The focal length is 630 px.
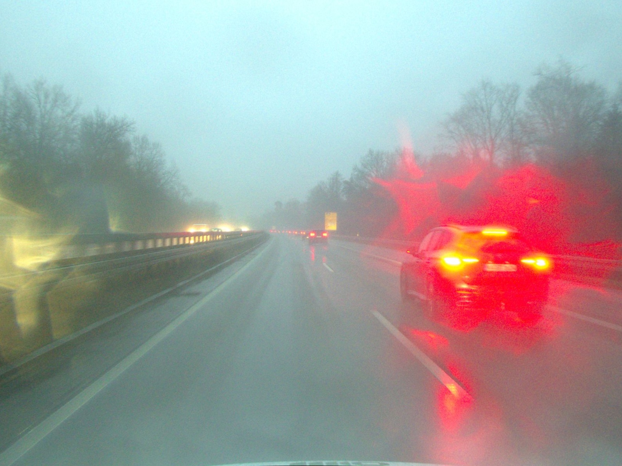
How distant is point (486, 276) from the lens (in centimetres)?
898

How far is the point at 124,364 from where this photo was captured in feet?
23.4

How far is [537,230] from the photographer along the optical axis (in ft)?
29.5

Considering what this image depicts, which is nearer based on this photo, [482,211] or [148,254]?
[482,211]

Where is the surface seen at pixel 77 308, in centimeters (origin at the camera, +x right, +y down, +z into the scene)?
(-383, 119, 1030)

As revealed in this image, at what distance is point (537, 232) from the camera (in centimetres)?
896

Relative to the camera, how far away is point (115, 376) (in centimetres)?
644

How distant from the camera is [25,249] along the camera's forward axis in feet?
31.3

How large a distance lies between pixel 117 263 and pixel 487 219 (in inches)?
296

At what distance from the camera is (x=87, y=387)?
20.2 feet

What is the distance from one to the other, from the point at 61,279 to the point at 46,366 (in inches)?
118

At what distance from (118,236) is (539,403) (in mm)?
10089

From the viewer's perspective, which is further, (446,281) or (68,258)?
(68,258)

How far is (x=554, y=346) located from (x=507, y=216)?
184 centimetres

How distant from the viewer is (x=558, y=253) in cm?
893

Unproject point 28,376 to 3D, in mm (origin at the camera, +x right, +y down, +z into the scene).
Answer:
(-2969, 1442, 6591)

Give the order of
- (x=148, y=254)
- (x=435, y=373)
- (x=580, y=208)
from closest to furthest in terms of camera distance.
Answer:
(x=435, y=373) → (x=580, y=208) → (x=148, y=254)

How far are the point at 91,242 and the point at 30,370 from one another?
18.1 feet

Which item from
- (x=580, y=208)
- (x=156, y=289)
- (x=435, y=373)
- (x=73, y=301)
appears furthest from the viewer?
(x=156, y=289)

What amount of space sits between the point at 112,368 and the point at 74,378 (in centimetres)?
45

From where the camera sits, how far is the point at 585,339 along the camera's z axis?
29.0ft

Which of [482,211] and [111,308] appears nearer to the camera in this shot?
[482,211]

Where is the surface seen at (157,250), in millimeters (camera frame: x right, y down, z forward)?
(-4604, 492, 18832)
